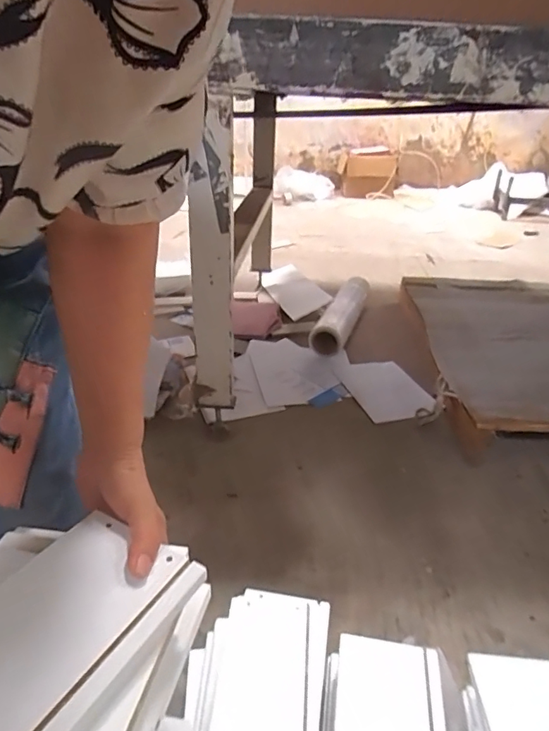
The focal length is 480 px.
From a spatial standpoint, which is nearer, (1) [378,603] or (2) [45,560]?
(2) [45,560]

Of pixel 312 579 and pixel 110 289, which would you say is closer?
pixel 110 289

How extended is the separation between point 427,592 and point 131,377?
0.66 m

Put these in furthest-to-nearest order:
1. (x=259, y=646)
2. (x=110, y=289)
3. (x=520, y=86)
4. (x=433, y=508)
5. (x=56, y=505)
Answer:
(x=433, y=508)
(x=520, y=86)
(x=259, y=646)
(x=56, y=505)
(x=110, y=289)

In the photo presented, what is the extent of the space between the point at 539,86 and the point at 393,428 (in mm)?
755

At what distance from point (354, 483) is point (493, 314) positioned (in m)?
0.96

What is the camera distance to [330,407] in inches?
50.12

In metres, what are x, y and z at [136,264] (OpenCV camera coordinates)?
(-0.106, -0.077, 0.367)

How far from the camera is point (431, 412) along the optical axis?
1.22 metres

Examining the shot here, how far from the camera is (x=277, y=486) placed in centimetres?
101.8

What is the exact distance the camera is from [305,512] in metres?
0.95

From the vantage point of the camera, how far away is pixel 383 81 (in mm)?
769

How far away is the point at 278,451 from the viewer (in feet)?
3.60

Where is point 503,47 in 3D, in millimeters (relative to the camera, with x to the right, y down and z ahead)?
(352, -490, 736)

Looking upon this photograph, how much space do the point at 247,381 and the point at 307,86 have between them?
773mm

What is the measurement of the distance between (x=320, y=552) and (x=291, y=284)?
1.29m

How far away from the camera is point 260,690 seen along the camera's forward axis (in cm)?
52.8

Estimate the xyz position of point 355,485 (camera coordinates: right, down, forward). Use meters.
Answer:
(0.171, 0.255, 1.000)

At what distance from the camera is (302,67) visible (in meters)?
0.76

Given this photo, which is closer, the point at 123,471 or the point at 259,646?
the point at 123,471

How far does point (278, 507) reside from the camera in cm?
97.0

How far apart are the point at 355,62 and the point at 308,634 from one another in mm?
837

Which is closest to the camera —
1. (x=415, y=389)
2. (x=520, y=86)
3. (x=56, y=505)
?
(x=56, y=505)
